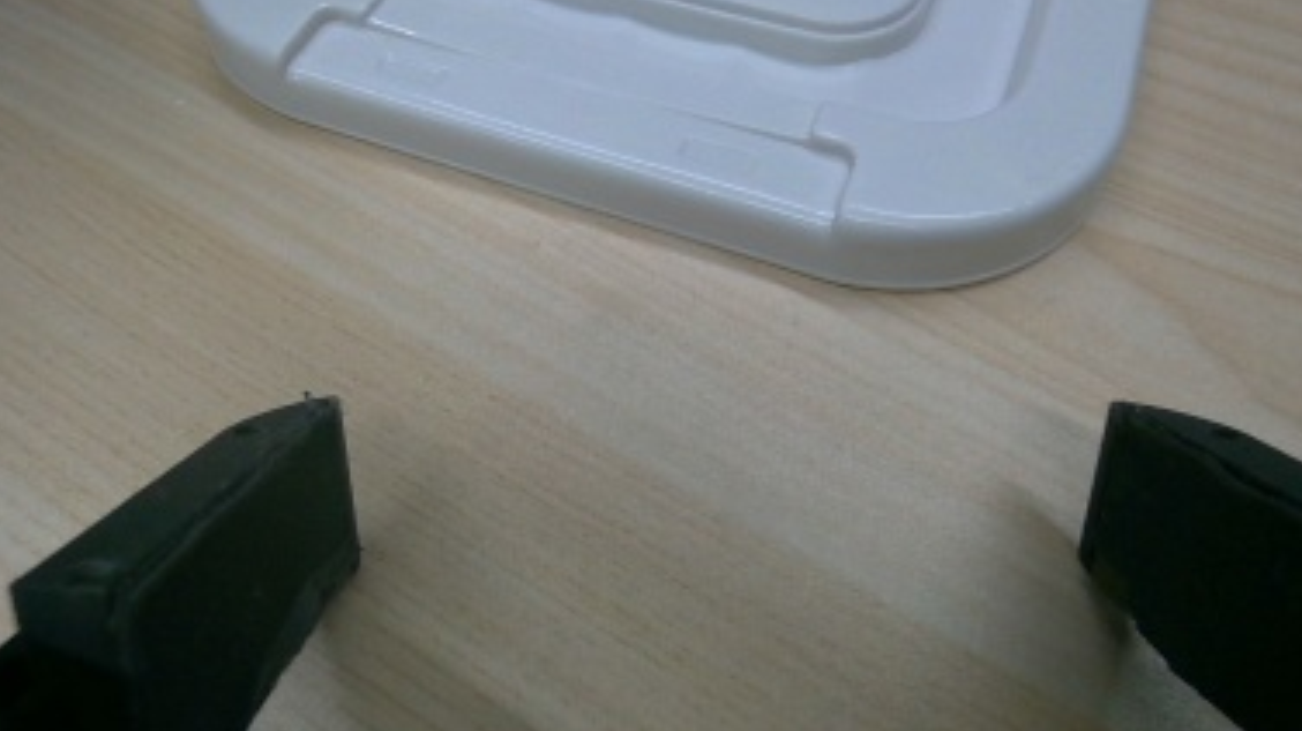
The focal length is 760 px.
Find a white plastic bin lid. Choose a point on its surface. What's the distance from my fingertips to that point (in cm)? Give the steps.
Where the fingertips would meet: pixel (709, 417), depth ≈ 11.2 cm
White plastic bin lid: pixel (846, 116), depth ≈ 11.4 cm
Ahead = object depth - fingertip depth = 11.4 - 11.2 = 0.2 cm
Right of the fingertips ≈ 2.1 cm
Down from the fingertips ≈ -4.6 cm
Straight-line distance = √(ahead² + right² + down²) = √(0.2² + 2.1² + (-4.6)²) = 5.1 cm
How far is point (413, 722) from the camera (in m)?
0.087
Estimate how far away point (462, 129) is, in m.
0.119
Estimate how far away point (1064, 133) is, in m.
0.112
